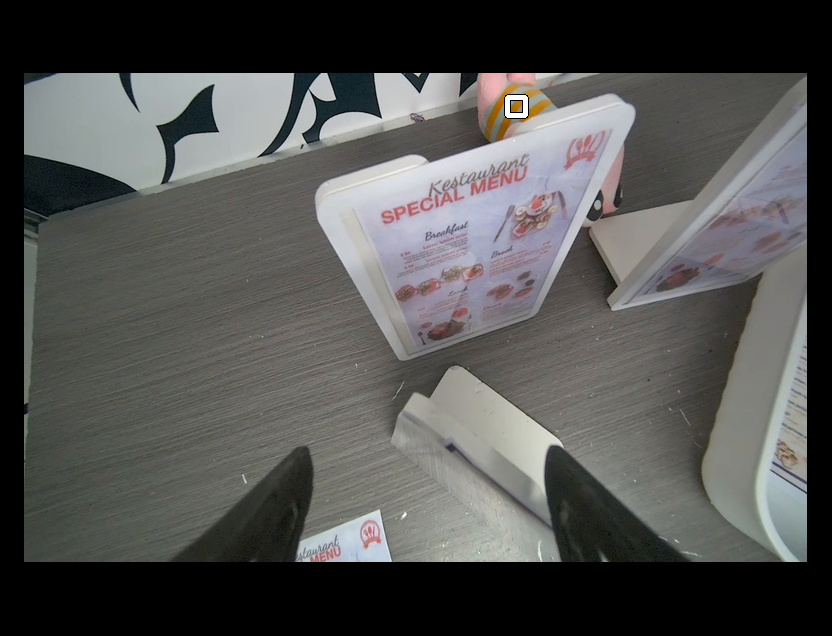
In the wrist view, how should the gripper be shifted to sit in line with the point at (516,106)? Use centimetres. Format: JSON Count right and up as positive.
{"right_cm": 10.7, "up_cm": 13.9}
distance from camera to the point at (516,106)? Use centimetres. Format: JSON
{"answer_cm": 31.4}
